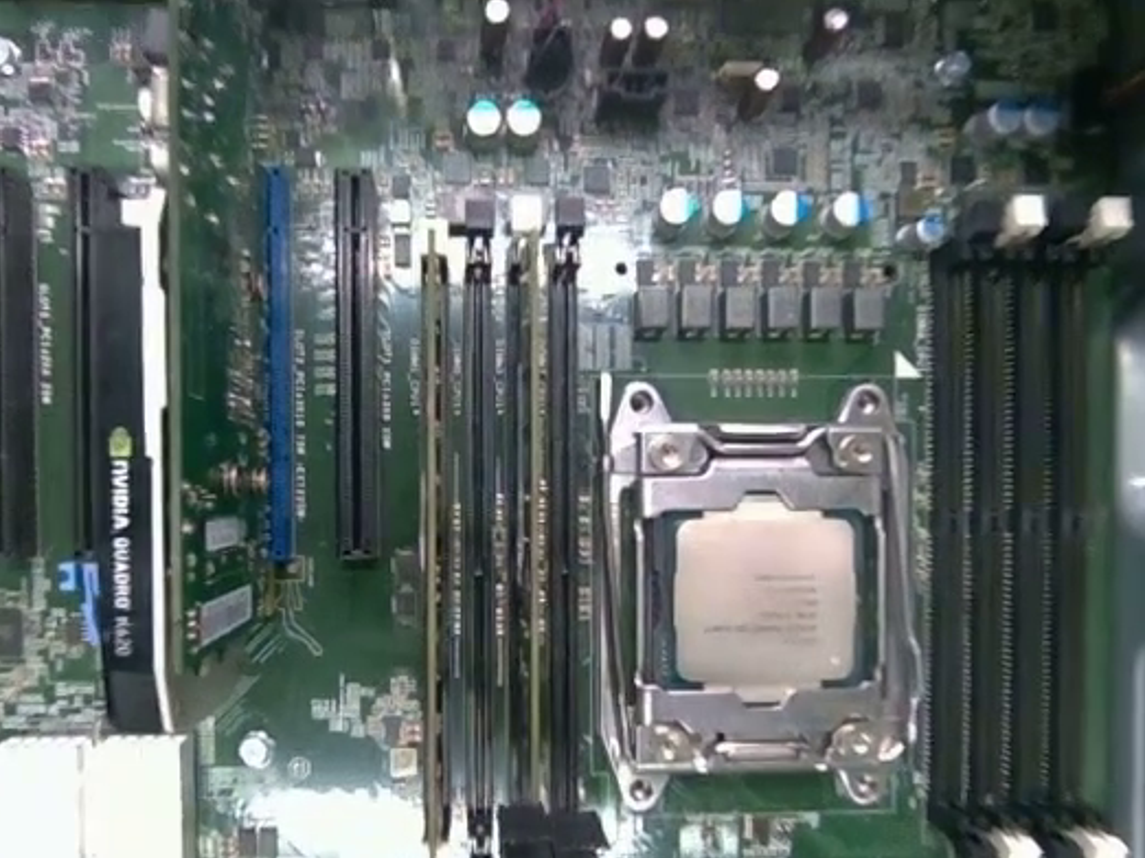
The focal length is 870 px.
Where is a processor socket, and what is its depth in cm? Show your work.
Pixel: (755, 606)
Opposite edges: (758, 424), (758, 769)
Apparent size = 769 - 424 = 345 px
Real size ≈ 8.3 cm
Depth = focal length · real size / apparent size = 870 · 8.3 / 345 = 20.9 cm
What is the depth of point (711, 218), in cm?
20.5
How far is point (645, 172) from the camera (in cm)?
21.0
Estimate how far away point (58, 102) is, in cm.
20.5
